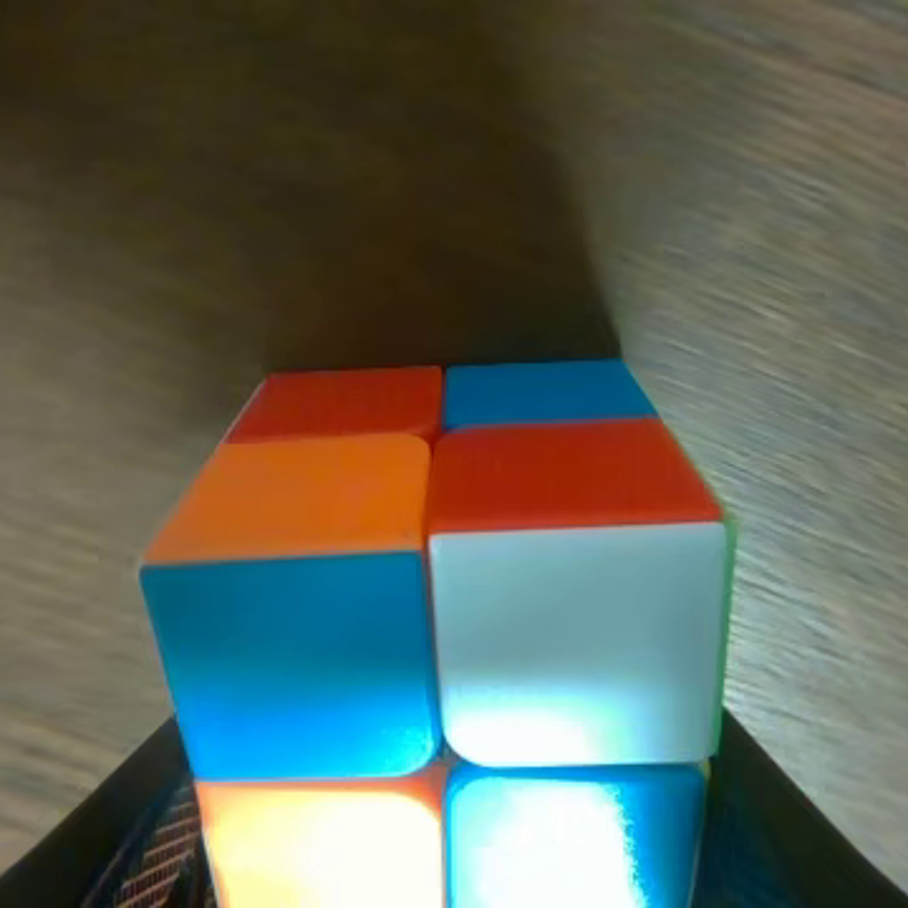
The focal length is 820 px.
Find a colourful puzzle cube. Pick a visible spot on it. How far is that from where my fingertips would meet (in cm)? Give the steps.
Where the fingertips would meet: pixel (412, 752), depth ≈ 9.5 cm
Colourful puzzle cube: pixel (435, 571), depth ≈ 6.7 cm
Ahead = object depth - fingertip depth = 6.7 - 9.5 = -2.8 cm
Right of the fingertips ≈ 0.2 cm
Down from the fingertips ≈ -2.5 cm
Total distance = √(ahead² + right² + down²) = √((-2.8)² + 0.2² + (-2.5)²) = 3.8 cm
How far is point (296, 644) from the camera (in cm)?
6.9
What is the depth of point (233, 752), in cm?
7.4
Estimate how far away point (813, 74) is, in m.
0.097
